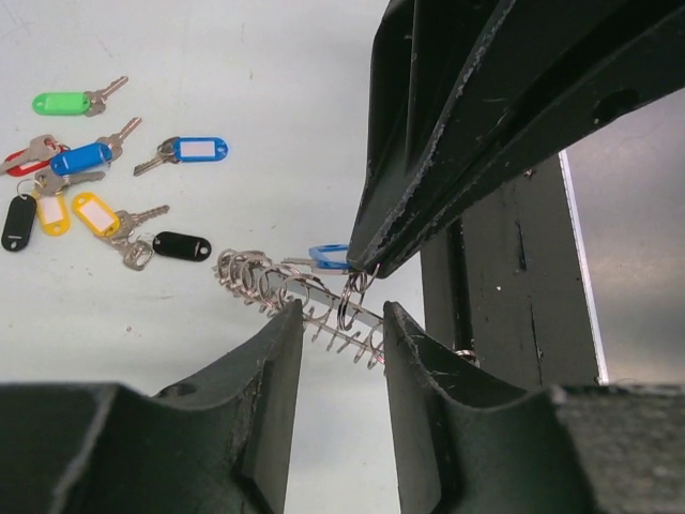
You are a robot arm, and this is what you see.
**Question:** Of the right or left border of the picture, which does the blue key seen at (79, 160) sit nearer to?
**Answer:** left

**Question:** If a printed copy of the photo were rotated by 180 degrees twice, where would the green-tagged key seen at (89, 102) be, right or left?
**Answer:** left

